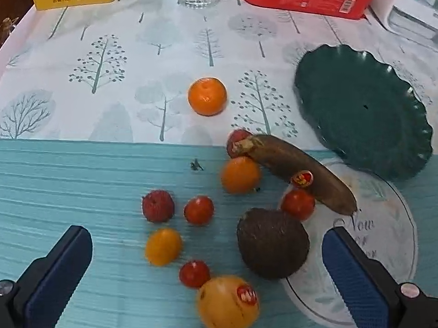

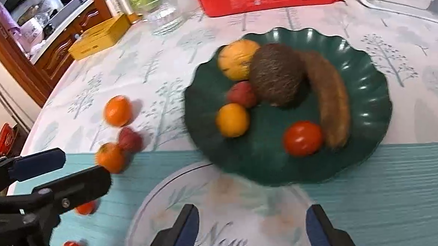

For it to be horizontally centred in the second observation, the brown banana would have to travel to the left.
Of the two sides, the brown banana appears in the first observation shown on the right.
